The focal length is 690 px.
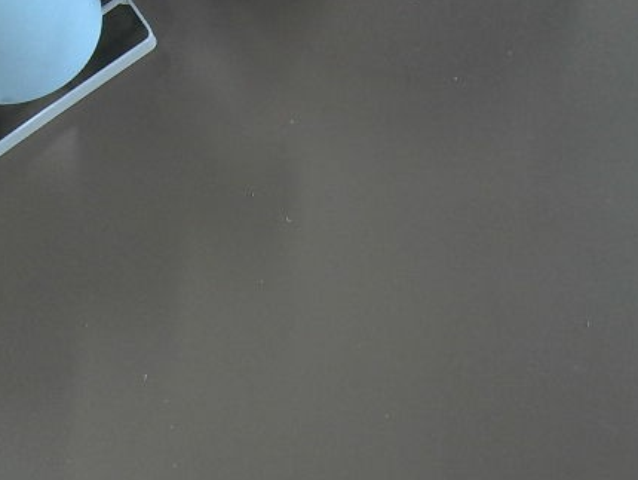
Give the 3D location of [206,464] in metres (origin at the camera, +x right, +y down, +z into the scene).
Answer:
(-0.058, 0.116, 0.357)

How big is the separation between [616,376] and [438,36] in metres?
0.204

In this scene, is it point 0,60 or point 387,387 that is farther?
point 387,387

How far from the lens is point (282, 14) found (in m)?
0.365

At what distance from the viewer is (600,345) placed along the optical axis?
372mm

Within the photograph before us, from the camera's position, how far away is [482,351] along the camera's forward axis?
367 mm

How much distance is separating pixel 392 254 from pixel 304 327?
0.197 ft

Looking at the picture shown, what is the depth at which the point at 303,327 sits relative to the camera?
36.2 cm

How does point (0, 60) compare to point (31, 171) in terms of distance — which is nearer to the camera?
point (0, 60)

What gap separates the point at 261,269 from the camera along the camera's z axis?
36.1 cm

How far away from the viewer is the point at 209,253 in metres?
0.359

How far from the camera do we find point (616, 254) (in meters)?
0.373

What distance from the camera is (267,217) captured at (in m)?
0.362

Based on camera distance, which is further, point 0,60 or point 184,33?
point 184,33

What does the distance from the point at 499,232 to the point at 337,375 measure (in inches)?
4.49

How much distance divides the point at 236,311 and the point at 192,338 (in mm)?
27

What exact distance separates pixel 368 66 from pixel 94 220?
165 millimetres

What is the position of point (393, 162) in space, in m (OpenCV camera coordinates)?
(0.040, -0.041, 0.367)

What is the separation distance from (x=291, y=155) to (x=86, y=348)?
146 mm

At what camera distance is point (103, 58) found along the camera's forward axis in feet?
1.169

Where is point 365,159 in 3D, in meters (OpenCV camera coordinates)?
(0.025, -0.042, 0.366)
